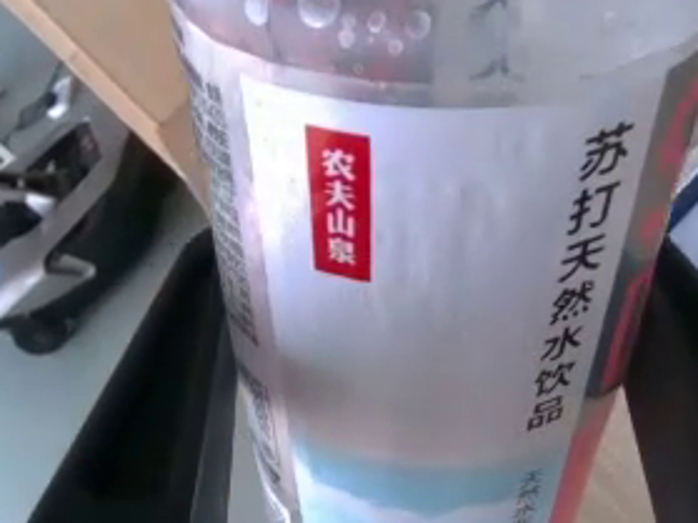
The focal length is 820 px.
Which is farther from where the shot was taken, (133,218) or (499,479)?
(133,218)

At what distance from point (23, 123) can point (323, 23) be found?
10.114 ft

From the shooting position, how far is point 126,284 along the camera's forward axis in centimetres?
211.9

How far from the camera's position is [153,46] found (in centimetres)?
83.0

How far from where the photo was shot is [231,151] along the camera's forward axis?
0.266 feet

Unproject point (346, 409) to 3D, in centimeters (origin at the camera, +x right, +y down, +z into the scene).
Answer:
(0.0, 1.7, 9.6)

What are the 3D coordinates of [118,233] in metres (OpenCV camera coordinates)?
(-0.566, -0.067, 2.017)

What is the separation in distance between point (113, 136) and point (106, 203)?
194 millimetres

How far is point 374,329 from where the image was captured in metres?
0.086

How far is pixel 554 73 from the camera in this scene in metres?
0.069

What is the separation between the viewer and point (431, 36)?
0.068 m

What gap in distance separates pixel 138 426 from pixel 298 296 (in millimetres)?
22

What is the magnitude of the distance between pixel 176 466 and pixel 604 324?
50 millimetres

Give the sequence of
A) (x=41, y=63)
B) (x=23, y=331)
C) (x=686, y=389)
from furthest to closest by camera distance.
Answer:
(x=41, y=63) > (x=23, y=331) > (x=686, y=389)

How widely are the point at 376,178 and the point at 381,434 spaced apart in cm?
3.7

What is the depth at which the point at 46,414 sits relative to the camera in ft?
6.492

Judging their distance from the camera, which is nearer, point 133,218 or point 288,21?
point 288,21

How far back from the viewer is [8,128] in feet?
9.641

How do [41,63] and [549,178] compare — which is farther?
[41,63]

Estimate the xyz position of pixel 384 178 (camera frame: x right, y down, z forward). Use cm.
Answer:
(0.3, -0.7, 7.3)

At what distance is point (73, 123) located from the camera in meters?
2.225

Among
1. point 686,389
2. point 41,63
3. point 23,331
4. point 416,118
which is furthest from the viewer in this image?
point 41,63
